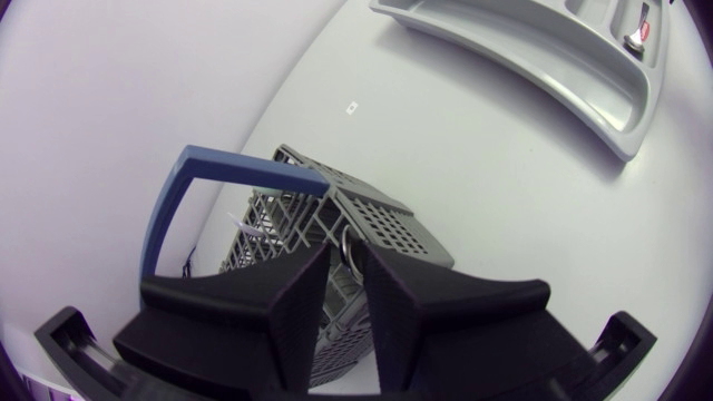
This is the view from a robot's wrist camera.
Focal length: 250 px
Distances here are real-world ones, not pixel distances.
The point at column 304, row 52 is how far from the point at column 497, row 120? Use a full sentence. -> The straight-line distance between the point at column 497, row 120 and the point at column 304, row 52 is 468 millimeters.
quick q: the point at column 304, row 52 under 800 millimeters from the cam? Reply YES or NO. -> YES
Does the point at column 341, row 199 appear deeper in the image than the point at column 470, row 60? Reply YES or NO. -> NO
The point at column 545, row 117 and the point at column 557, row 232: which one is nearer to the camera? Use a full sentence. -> Looking at the point at column 545, row 117 and the point at column 557, row 232, what sits nearer the lens is the point at column 557, row 232.
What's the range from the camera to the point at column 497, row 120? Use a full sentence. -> The point at column 497, row 120 appears at a camera distance of 202 millimeters.
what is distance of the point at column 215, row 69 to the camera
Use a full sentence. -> Seen from the camera, the point at column 215, row 69 lies at a depth of 455 millimeters.
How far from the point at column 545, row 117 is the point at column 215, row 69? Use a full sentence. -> As the crow flies, the point at column 215, row 69 to the point at column 545, row 117 is 572 millimeters.
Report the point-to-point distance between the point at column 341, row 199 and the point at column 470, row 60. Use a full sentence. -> Going straight from the point at column 341, row 199 to the point at column 470, row 60 covers 220 millimeters.
